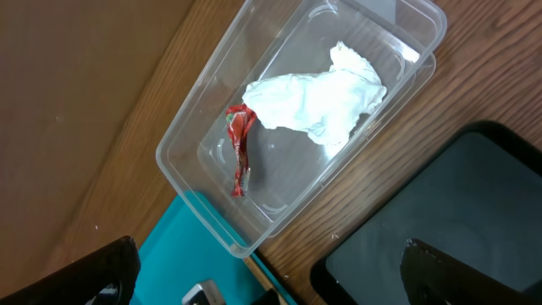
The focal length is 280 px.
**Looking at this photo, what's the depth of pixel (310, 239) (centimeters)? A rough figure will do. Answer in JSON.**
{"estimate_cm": 39}

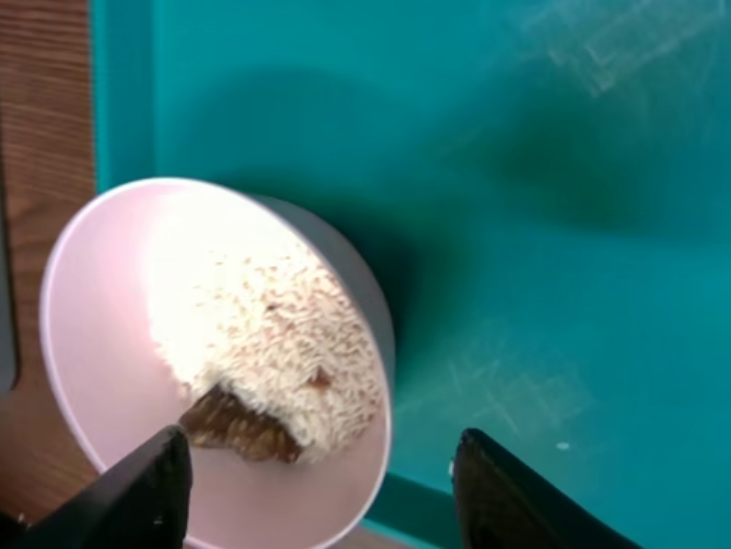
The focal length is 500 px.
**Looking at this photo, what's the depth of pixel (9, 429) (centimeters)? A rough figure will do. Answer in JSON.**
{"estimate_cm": 26}

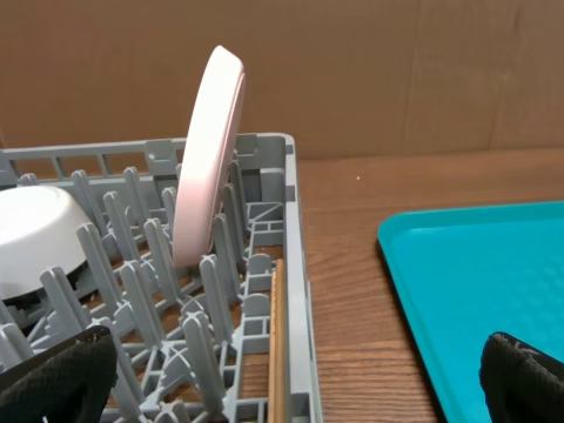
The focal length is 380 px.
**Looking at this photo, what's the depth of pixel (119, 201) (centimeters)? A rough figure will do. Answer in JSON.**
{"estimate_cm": 35}

